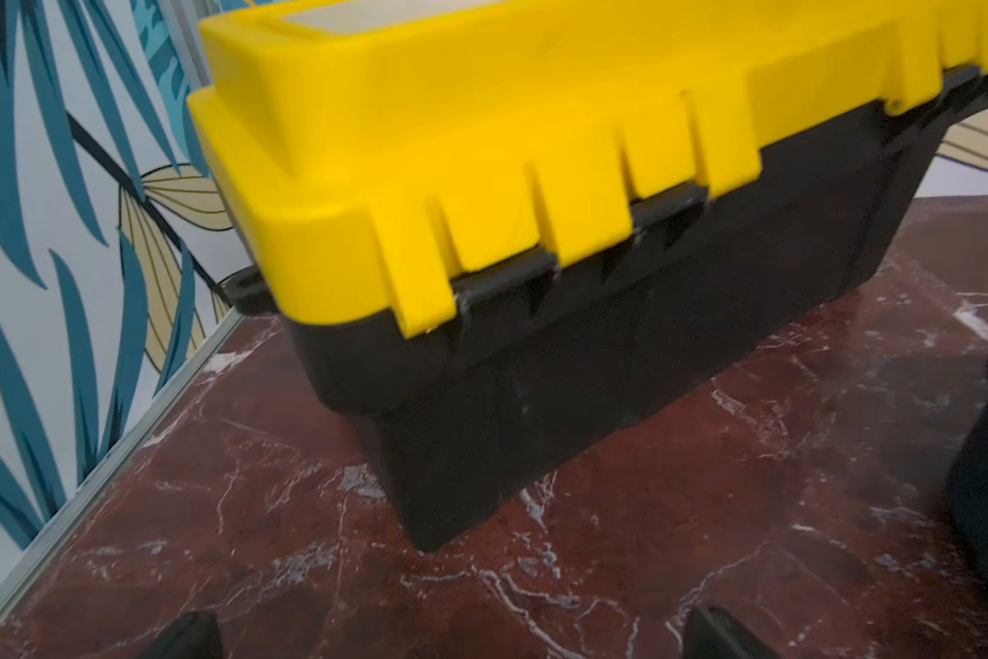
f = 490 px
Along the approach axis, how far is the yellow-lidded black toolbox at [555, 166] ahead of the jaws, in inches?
2.5
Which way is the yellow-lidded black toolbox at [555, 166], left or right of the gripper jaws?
right
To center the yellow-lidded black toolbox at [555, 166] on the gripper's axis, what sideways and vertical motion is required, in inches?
1.0 right, 2.8 up
